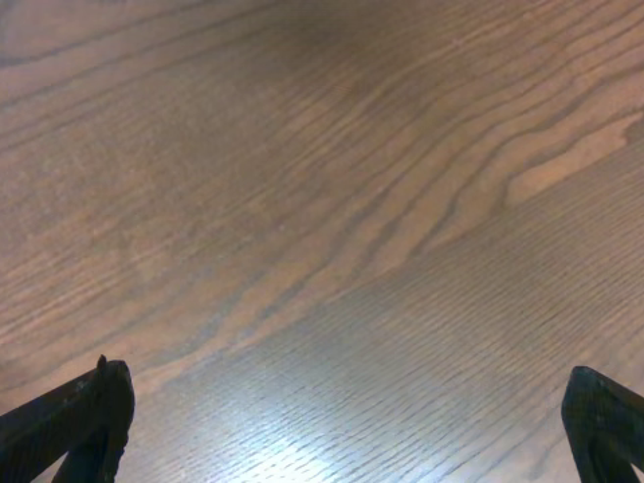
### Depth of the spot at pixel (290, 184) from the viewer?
Approx. 30.5 centimetres

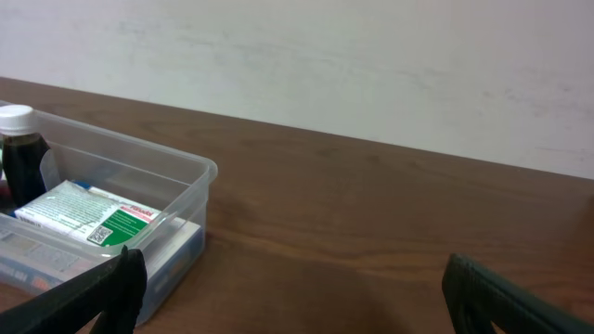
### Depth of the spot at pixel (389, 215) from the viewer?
Approx. 40.8 centimetres

